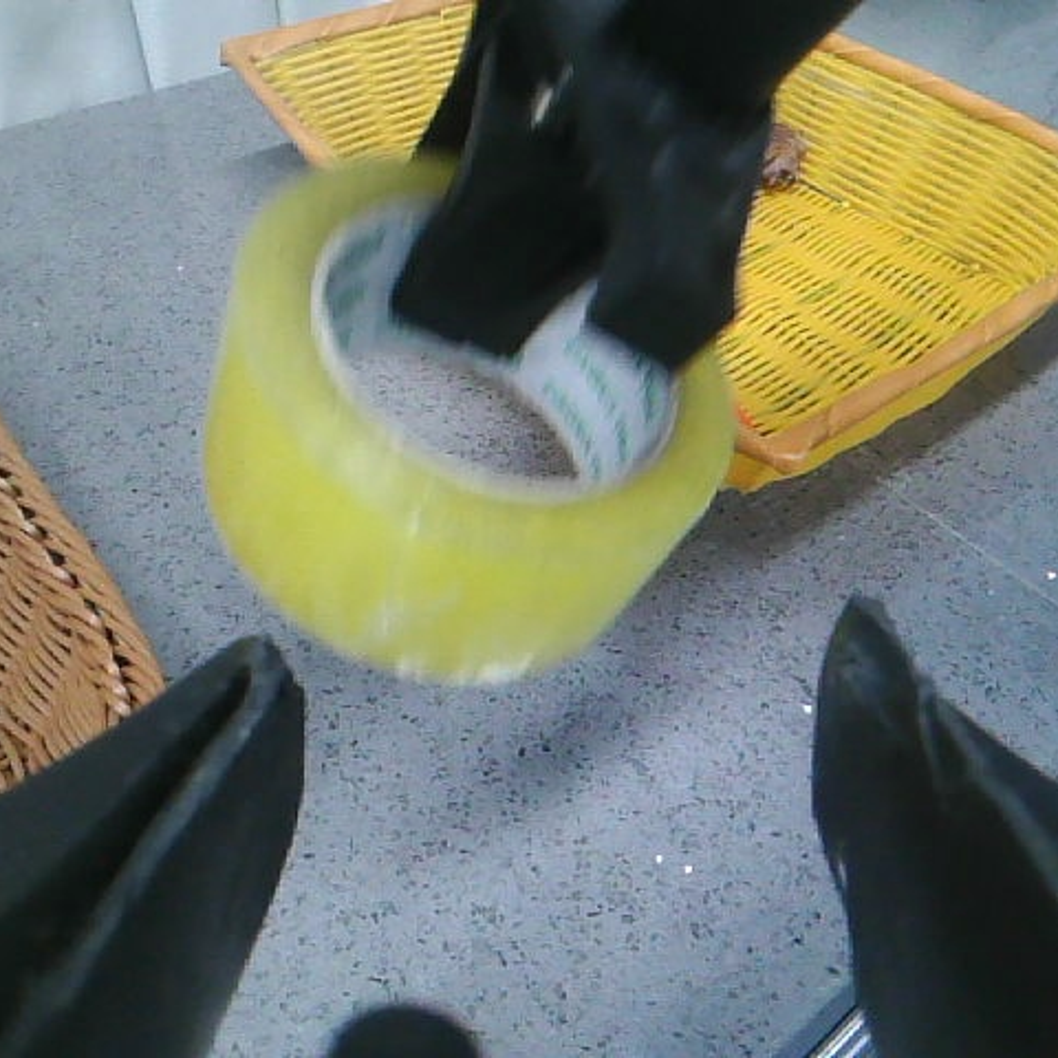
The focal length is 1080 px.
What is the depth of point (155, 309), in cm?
51.2
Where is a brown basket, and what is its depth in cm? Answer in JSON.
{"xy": [14, 655], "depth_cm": 32.3}
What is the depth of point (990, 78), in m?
0.739
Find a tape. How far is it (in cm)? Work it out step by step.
Pixel: (444, 567)
Opposite edges: (232, 294), (639, 585)
Size in pixels = sqrt((639 - 232)**2 + (585 - 294)**2) = 500 px
Real size ~ 9.8 cm
Depth = focal length * real size / size in pixels = 1080 * 9.8 / 500 = 21.2 cm
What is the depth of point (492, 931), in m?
0.304
